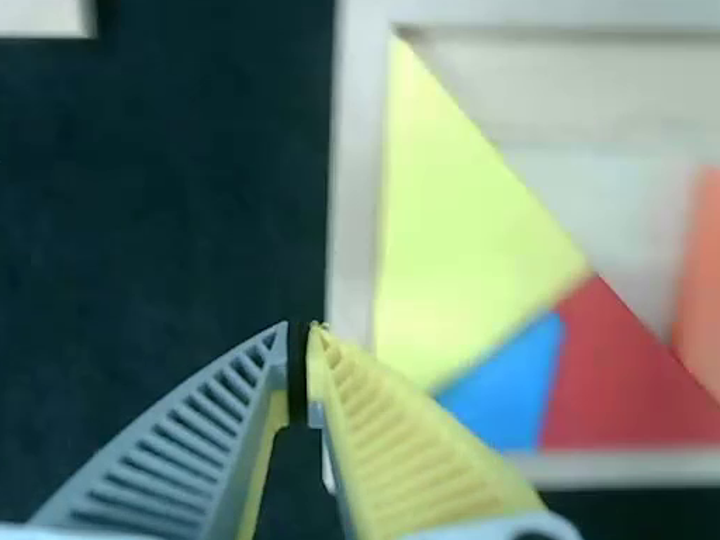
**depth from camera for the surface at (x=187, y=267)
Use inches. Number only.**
6.0

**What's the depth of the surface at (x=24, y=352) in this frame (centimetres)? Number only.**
15.8

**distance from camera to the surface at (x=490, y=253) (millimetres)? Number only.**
147

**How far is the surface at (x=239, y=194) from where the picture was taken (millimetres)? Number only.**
148

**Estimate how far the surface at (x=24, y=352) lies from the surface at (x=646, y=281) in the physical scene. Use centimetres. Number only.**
15.2

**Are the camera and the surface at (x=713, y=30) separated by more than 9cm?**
yep

